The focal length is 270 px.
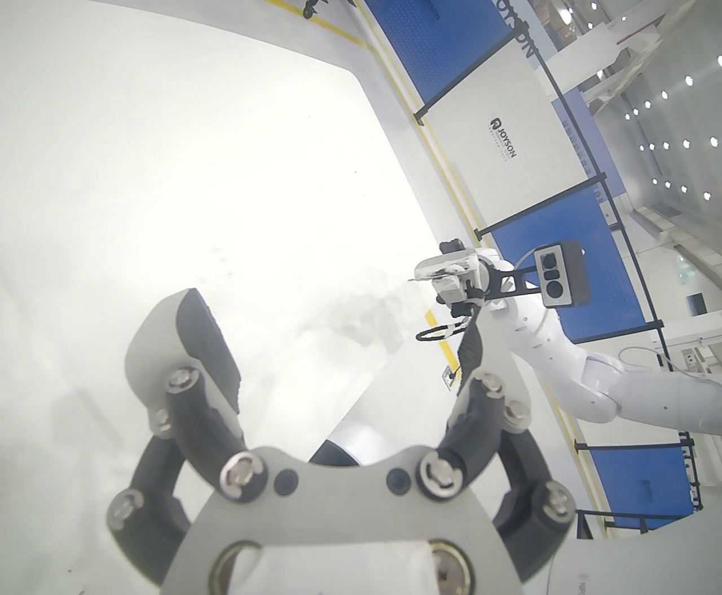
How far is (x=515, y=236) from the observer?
111.00 inches

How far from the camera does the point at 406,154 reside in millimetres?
2469

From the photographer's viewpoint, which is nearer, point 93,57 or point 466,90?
point 93,57

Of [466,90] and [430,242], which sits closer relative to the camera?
[430,242]

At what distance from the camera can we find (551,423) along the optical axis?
293.7cm

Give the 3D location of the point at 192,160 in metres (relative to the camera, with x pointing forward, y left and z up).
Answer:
(0.308, 0.186, 0.160)

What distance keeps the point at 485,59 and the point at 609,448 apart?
456.1 cm

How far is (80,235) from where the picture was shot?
21.7 cm

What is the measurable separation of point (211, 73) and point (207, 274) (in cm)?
30.3

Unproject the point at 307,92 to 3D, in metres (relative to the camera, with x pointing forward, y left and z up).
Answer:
(0.503, 0.083, 0.394)

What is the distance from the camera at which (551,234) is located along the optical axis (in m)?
2.611

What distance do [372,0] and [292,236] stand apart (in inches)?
147.71

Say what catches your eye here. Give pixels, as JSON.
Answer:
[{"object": "key", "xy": [413, 280]}]

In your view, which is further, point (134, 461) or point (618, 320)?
point (618, 320)

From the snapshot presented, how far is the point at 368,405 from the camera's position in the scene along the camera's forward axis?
124.2 centimetres

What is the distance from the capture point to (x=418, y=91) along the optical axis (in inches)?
108.97

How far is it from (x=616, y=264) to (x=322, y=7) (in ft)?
11.603

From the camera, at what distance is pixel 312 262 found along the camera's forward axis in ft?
1.289
